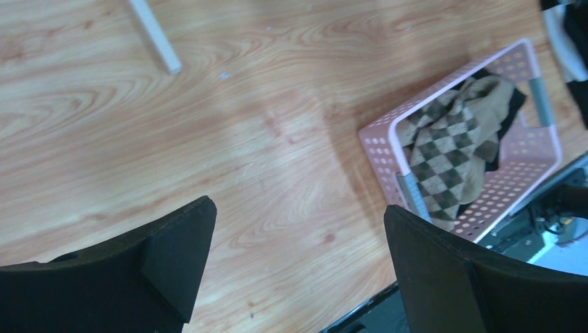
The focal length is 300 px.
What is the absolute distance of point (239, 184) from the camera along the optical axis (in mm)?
357

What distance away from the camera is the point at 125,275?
0.247 ft

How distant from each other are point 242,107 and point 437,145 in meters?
0.268

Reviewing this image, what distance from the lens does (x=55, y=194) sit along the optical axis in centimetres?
28.6

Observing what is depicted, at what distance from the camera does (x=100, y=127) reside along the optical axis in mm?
298

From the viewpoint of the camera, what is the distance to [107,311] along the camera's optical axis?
68mm

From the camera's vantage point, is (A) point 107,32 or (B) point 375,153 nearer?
(A) point 107,32

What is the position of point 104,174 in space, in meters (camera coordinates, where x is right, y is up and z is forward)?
(-0.198, -0.005, 0.301)

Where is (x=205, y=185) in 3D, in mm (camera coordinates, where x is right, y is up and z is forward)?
(-107, -18, 342)

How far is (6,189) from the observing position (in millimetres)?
272

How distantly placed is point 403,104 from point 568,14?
1.381ft

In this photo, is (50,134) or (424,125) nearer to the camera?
(50,134)

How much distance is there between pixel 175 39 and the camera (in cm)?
32.2

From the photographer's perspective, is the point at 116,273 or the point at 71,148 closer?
the point at 116,273

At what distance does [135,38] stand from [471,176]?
17.86 inches

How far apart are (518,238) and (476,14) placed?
41.9cm

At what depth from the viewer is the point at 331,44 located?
15.67 inches

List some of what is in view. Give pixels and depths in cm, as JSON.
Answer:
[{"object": "argyle sock", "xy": [444, 152], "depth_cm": 41.4}]
